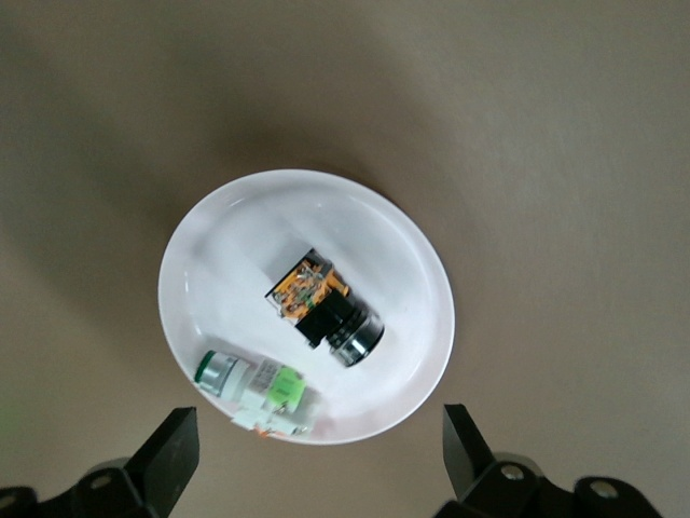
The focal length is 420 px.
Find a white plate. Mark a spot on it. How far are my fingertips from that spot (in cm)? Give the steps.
Where the fingertips would meet: pixel (320, 412), depth ~ 16.4 cm
White plate: pixel (245, 234), depth ~ 25.9 cm
Forward = object depth - fingertip depth = 25.9 - 16.4 = 9.5 cm
Right of the fingertips ~ -5.3 cm
Down from the fingertips ~ -7.6 cm
Total distance = sqrt(forward**2 + right**2 + down**2) = sqrt(9.5**2 + (-5.3)**2 + (-7.6)**2) = 13.3 cm
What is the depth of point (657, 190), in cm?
22.1
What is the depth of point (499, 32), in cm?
20.8
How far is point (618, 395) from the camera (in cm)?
26.2
